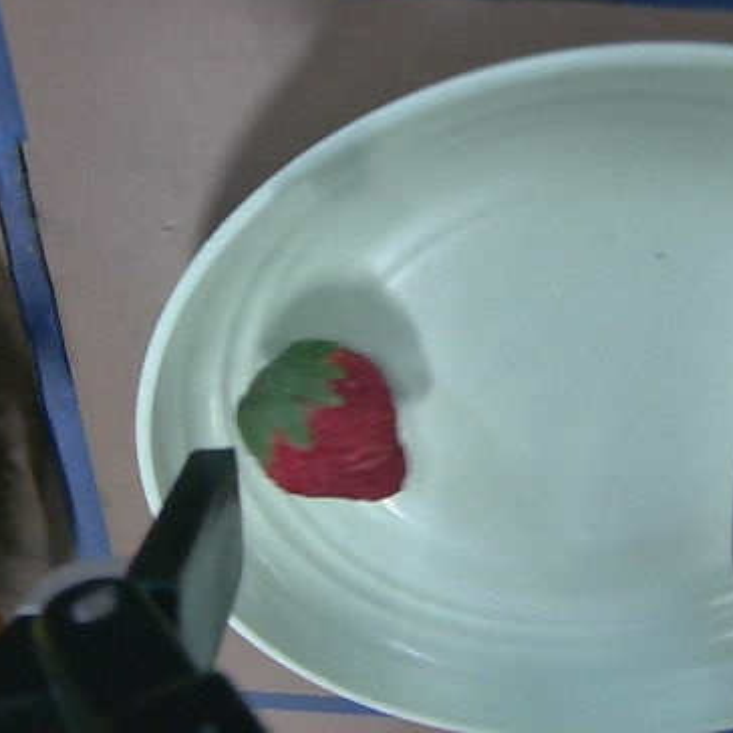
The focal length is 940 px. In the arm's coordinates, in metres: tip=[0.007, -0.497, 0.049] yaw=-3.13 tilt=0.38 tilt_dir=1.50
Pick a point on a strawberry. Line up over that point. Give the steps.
Strawberry: pixel (315, 415)
Where the gripper would land: (484, 313)
Offset right in the picture ≈ -0.035 m
Offset up in the picture ≈ -0.017 m
Picture right, in the arm's axes = (cos(yaw), sin(yaw)) = (cos(-3.13), sin(-3.13)) = (-1.000, -0.012)
Picture up, in the arm's axes = (-sin(yaw), cos(yaw)) = (0.012, -1.000)
Move = offset right × picture right + offset up × picture up = -0.035 × (-1.000, -0.012) + (-0.017) × (0.012, -1.000) = (0.035, 0.017) m
Target = tip + move = (0.007, -0.497) + (0.035, 0.017) = (0.042, -0.480) m
Length of the move = √(0.035² + 0.017²) = 0.039 m
Lined up before the move (within 0.02 m)? 0.039 ≥ 0.02, so no
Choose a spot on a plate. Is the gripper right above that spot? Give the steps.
Plate: pixel (615, 264)
Where the gripper would land: (484, 313)
Offset right in the picture ≈ 0.026 m
Offset up in the picture ≈ 0.012 m
Picture right, in the arm's axes = (cos(yaw), sin(yaw)) = (cos(-3.13), sin(-3.13)) = (-1.000, -0.012)
Picture up, in the arm's axes = (-sin(yaw), cos(yaw)) = (0.012, -1.000)
Move = offset right × picture right + offset up × picture up = 0.026 × (-1.000, -0.012) + 0.012 × (0.012, -1.000) = (-0.026, -0.012) m
Target = tip + move = (0.007, -0.497) + (-0.026, -0.012) = (-0.019, -0.509) m
Length of the move = √((-0.026)² + (-0.012)²) = 0.029 m
Lined up (within 0.02 m)? 0.029 ≥ 0.02, so no
